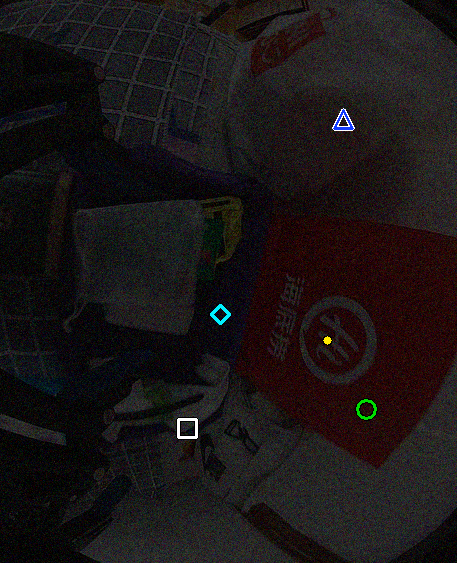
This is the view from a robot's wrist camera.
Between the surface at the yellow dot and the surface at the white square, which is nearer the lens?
The surface at the yellow dot

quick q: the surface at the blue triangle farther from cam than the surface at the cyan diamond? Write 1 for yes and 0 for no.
0

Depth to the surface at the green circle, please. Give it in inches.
6.1 inches

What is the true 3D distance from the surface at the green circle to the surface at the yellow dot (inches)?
3.3 inches

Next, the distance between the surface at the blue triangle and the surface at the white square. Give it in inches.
15.3 inches

